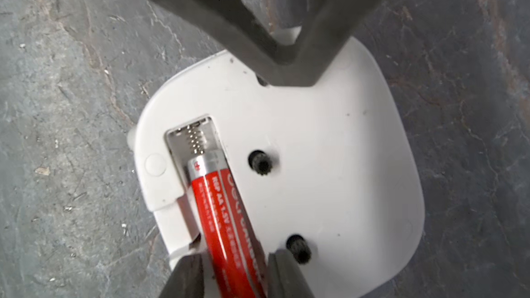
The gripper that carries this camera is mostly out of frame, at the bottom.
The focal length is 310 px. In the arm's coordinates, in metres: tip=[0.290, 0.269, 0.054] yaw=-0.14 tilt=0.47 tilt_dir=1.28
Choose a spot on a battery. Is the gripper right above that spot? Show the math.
Battery: at (228, 233)
Where the gripper would land: (236, 272)
Gap right in the picture ≈ -0.003 m
Gap up in the picture ≈ 0.011 m
Picture right, in the arm's axes = (cos(yaw), sin(yaw)) = (cos(-0.14), sin(-0.14)) = (0.990, -0.140)
Picture up, in the arm's axes = (-sin(yaw), cos(yaw)) = (0.140, 0.990)
Move = gap right × picture right + gap up × picture up = -0.003 × (0.990, -0.140) + 0.011 × (0.140, 0.990) = (-0.001, 0.011) m
New position = tip + move = (0.290, 0.269) + (-0.001, 0.011) = (0.289, 0.280) m
Length of the move = √((-0.001)² + 0.011²) = 0.011 m
Lined up (within 0.02 m)? 0.011 < 0.02, so yes
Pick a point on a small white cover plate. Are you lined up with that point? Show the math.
Small white cover plate: at (340, 191)
Where the gripper would land: (236, 272)
Gap right in the picture ≈ 0.037 m
Gap up in the picture ≈ 0.021 m
Picture right, in the arm's axes = (cos(yaw), sin(yaw)) = (cos(-0.14), sin(-0.14)) = (0.990, -0.140)
Picture up, in the arm's axes = (-sin(yaw), cos(yaw)) = (0.140, 0.990)
Move = gap right × picture right + gap up × picture up = 0.037 × (0.990, -0.140) + 0.021 × (0.140, 0.990) = (0.040, 0.016) m
New position = tip + move = (0.290, 0.269) + (0.040, 0.016) = (0.330, 0.285) m
Length of the move = √(0.040² + 0.016²) = 0.043 m
Lined up (within 0.02 m)? 0.043 ≥ 0.02, so no
